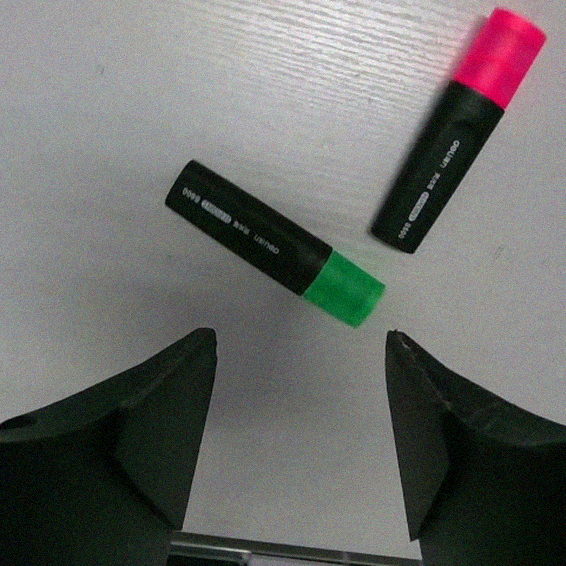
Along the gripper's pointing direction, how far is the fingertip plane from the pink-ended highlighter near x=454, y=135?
92 mm.
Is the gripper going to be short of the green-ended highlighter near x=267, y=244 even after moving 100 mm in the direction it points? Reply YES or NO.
NO.
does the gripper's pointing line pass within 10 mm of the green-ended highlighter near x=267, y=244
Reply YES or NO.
NO.
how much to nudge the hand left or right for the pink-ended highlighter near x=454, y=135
64 mm to the right.
